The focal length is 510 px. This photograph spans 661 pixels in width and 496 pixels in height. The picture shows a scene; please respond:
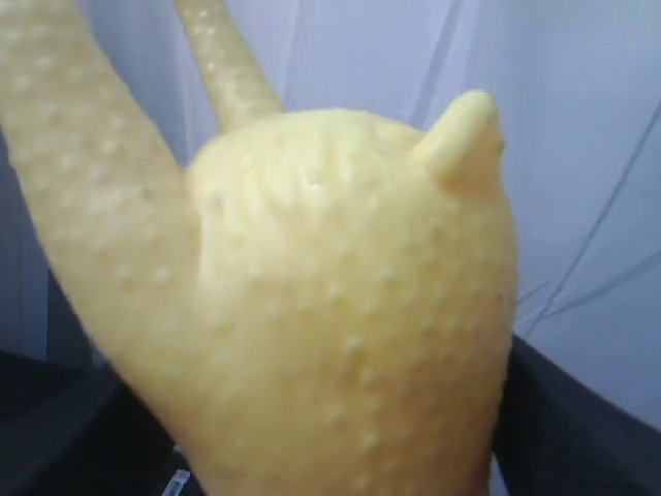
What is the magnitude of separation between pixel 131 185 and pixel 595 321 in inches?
18.52

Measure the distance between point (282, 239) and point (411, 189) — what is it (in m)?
0.02

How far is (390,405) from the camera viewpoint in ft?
0.24

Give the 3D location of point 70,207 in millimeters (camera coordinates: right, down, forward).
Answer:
(-36, -2, 71)

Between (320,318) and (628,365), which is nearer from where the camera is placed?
(320,318)

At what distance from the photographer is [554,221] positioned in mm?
427

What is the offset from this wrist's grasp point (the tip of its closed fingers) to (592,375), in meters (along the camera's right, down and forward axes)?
(0.239, 0.106, 0.350)

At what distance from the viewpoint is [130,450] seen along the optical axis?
0.09 m

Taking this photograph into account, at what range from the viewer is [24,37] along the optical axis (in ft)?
0.23

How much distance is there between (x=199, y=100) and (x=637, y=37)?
35.3 centimetres

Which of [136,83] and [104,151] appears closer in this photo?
[104,151]

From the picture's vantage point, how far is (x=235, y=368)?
71 mm

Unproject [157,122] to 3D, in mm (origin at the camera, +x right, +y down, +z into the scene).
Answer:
(-166, -99, 495)

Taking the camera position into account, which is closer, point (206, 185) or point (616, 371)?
point (206, 185)

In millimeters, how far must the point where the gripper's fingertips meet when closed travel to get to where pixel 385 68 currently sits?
332

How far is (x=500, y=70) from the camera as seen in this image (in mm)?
393

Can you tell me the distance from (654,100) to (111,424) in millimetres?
430

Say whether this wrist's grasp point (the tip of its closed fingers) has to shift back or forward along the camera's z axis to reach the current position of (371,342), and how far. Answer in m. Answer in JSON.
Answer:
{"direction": "back", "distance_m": 0.048}

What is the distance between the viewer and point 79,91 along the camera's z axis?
0.237 ft

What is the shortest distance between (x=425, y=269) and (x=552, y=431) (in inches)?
1.46

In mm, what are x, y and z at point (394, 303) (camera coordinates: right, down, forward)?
(9, 11, 72)

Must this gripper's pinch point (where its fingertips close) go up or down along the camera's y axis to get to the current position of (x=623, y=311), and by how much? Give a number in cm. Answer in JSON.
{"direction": "down", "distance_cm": 4.3}

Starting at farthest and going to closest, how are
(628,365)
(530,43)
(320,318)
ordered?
(628,365)
(530,43)
(320,318)

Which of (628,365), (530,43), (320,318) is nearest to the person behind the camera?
(320,318)

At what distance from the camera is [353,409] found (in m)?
0.07

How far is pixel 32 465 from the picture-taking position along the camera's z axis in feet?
0.21
